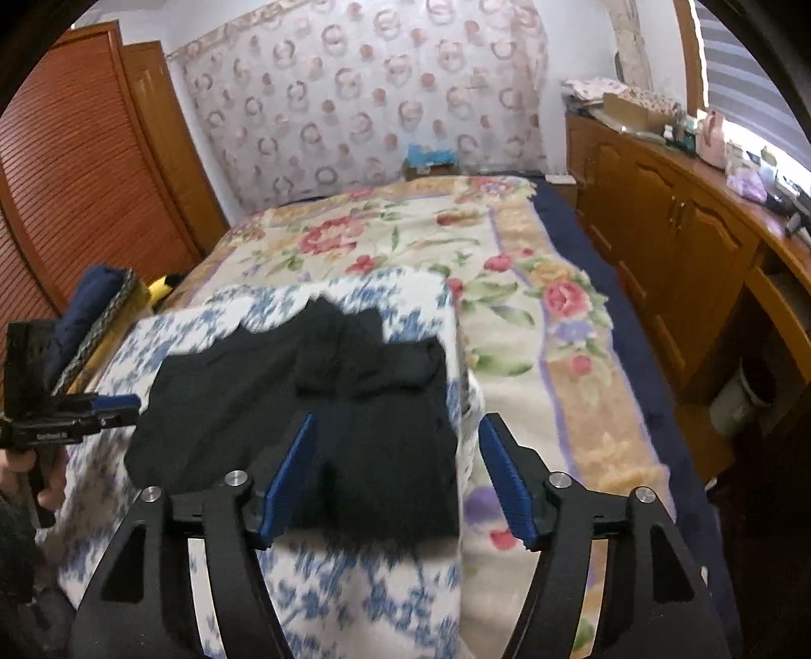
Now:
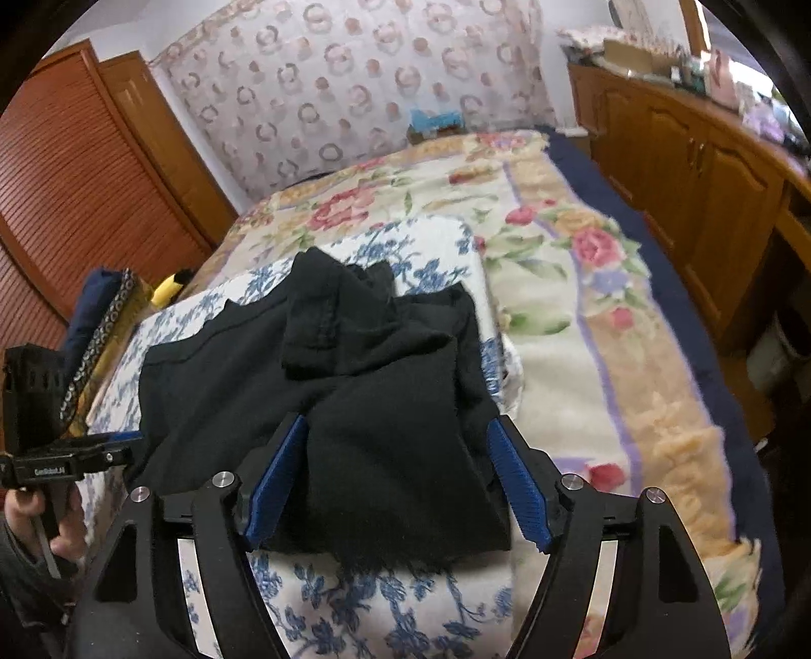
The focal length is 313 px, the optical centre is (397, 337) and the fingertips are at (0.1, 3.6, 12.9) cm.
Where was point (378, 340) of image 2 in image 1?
[371, 373]
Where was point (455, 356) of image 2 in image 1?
[429, 392]
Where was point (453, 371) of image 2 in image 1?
[424, 402]
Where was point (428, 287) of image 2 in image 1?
[409, 333]
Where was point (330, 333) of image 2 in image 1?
[333, 367]
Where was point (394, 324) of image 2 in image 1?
[384, 365]
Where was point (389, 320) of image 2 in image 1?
[380, 362]
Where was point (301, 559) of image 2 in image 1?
[296, 538]
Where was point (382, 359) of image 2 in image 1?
[374, 389]
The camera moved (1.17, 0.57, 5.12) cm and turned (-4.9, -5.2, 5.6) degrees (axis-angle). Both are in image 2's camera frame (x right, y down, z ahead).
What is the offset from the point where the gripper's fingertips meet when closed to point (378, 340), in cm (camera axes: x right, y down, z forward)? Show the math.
In image 1: (371, 373)
Lens distortion: small
With the camera's turn undone = (371, 373) rotated by (4.9, 5.2, -5.6) degrees = (402, 347)
Disparity in x = 402 - 378 = 24 px
Pixels from centre = 402 - 397 = 5 px
Depth = (focal length * move right - pixels from centre * move ahead) / disparity = (313 * 1.17 - 5 * 5.12) / 24 = (366.21 - 25.6) / 24 = 340.61 / 24 = 14.2 cm
Right of the camera = (x - centre x) * depth / focal length = (378 - 397) * 14.2 / 313 = -0.9 cm
Down from the camera = (y - centre y) * depth / focal length = (340 - 337) * 14.2 / 313 = 0.1 cm
Offset = (right, down, depth) - fingertips = (-0.9, 0.1, 14.2) - (0.1, 3.6, 12.9) = (-1.0, -3.5, 1.3) cm
Between the fingers? no
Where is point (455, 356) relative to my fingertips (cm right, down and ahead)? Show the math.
In image 1: (429, 392)
Lens distortion: small
With the camera's turn undone = (429, 392) rotated by (4.9, 5.2, -5.6) degrees = (461, 361)
Disparity in x = 461 - 455 = 6 px, too small to triangulate
Depth: about 12.7 cm
Right of the camera = (x - centre x) * depth / focal length = (455 - 397) * 12.7 / 313 = 2.4 cm
Down from the camera = (y - centre y) * depth / focal length = (356 - 337) * 12.7 / 313 = 0.8 cm
Offset = (right, down, depth) - fingertips = (2.4, 0.8, 12.7) - (0.1, 3.6, 12.9) = (2.3, -2.8, -0.2) cm
Between the fingers? no
